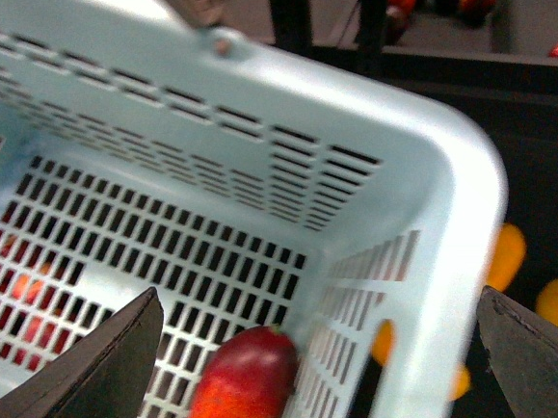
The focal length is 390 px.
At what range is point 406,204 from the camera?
18.9 centimetres

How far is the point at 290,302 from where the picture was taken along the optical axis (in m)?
0.33

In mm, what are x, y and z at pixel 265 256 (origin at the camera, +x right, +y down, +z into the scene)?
(-12, 42, 342)

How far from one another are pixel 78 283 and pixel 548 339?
35.2cm

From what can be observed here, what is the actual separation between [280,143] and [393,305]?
101 mm

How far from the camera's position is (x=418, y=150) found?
161 mm

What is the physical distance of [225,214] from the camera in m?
0.34

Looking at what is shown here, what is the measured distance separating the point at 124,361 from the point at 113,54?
15.6 centimetres

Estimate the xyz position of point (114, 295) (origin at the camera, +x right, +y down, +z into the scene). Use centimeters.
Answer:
(-14.4, 7.6, 33.5)

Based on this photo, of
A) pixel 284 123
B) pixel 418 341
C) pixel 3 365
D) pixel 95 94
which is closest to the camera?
pixel 418 341

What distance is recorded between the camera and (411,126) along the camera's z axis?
0.511 feet

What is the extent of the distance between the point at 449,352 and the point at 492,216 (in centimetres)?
5.3

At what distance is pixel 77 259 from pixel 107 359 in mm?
303

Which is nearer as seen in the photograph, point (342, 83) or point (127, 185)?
point (342, 83)

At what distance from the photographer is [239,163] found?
24.4 centimetres

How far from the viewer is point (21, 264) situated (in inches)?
13.54

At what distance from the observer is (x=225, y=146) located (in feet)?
0.75

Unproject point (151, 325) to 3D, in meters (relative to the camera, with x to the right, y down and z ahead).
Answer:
(-0.032, 0.029, 0.095)

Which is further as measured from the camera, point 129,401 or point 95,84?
point 95,84

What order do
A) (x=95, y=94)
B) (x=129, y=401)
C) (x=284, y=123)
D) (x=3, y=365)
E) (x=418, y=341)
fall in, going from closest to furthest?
(x=129, y=401) → (x=418, y=341) → (x=284, y=123) → (x=95, y=94) → (x=3, y=365)

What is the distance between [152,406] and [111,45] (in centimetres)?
28.3

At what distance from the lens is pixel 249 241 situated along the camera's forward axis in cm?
34.3
